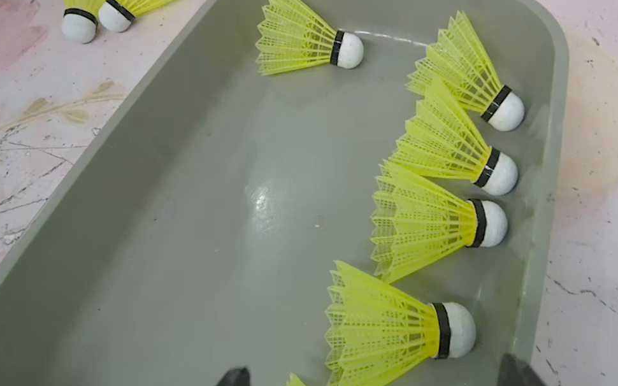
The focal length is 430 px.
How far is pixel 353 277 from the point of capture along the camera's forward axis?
0.705 feet

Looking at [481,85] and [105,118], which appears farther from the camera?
[105,118]

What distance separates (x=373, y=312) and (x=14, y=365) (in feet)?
0.628

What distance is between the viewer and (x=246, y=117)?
33.9 cm

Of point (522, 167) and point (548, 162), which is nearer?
point (548, 162)

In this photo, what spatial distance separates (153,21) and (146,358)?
28.6 cm

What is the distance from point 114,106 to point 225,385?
335 mm

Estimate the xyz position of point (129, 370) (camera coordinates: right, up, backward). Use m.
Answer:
(-0.100, -0.093, -0.276)

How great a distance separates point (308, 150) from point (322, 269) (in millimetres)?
85

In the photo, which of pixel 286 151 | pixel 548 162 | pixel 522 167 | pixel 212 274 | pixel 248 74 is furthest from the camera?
pixel 248 74

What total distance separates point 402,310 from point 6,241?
28.6 cm

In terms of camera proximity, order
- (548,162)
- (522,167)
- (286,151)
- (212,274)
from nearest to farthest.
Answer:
(548,162)
(522,167)
(212,274)
(286,151)

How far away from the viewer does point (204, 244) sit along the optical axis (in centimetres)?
29.9

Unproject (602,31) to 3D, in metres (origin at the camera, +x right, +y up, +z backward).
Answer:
(0.240, 0.123, -0.309)

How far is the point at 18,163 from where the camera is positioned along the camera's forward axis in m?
0.371

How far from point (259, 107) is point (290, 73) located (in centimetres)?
3.9

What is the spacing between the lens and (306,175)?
1.002 ft

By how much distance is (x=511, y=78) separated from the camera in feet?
0.946

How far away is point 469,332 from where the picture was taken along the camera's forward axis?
21.9 centimetres

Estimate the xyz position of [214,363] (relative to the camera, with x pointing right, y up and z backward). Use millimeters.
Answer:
(-51, -89, -265)

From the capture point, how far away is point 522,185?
245mm

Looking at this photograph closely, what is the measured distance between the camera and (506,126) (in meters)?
0.273

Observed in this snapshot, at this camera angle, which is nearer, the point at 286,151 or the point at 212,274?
the point at 212,274
